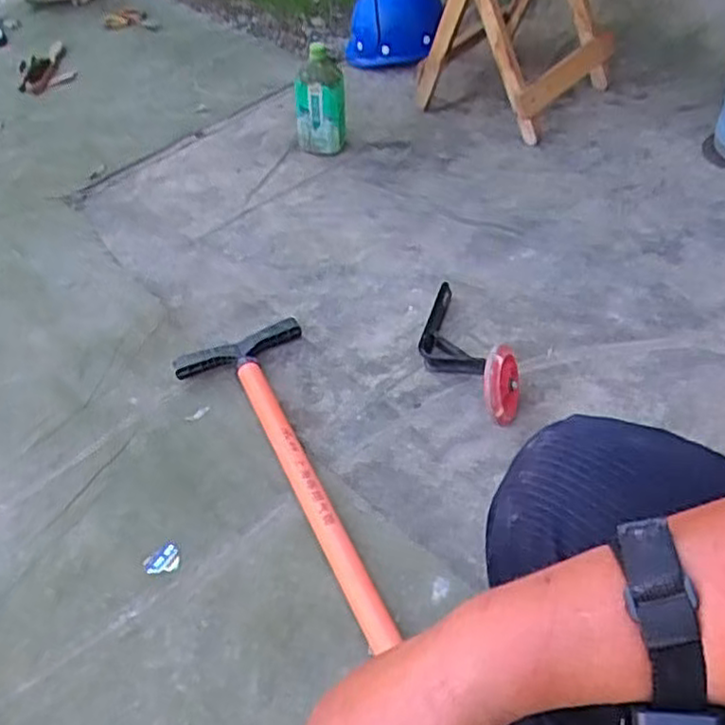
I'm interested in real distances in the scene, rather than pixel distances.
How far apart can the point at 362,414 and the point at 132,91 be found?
1.12 metres

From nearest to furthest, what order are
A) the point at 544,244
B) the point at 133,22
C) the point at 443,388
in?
1. the point at 443,388
2. the point at 544,244
3. the point at 133,22

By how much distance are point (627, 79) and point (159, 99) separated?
103.9cm

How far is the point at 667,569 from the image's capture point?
0.990 feet

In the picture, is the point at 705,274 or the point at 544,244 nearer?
the point at 705,274

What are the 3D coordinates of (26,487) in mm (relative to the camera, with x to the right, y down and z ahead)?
(-468, 175, 1017)

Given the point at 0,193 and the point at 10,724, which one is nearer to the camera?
the point at 10,724

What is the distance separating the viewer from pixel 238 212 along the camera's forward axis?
1396 mm

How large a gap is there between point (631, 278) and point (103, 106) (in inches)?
48.42

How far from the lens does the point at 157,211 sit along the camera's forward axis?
1.42 meters

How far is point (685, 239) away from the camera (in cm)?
118.4

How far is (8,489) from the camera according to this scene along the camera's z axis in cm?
101.7

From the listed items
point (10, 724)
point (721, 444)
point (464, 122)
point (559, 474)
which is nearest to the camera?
point (559, 474)

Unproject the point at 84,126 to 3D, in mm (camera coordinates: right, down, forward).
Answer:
(-624, -530, 1635)

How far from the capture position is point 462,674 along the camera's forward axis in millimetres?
318

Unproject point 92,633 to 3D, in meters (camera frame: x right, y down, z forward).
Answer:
(-0.317, 0.318, 0.856)

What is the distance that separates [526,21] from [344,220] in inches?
29.15

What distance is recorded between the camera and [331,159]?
57.84 inches

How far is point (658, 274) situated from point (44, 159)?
1269mm

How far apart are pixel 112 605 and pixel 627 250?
94.1 cm

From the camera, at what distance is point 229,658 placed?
82.6 cm

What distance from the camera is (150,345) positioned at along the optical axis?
118.0 cm

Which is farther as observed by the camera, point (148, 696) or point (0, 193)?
point (0, 193)
